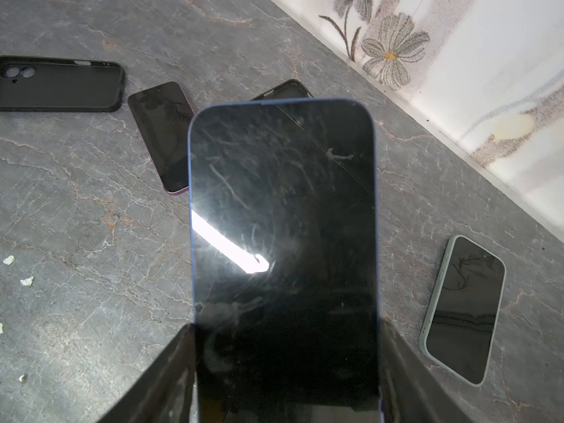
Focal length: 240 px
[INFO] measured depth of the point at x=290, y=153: 3.5 inches
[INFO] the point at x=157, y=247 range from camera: 10.6 inches
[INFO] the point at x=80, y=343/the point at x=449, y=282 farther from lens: the point at x=449, y=282
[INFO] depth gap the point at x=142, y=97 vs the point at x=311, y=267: 8.9 inches
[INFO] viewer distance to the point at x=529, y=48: 10.9 inches
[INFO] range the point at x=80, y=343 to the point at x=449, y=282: 15.7 inches
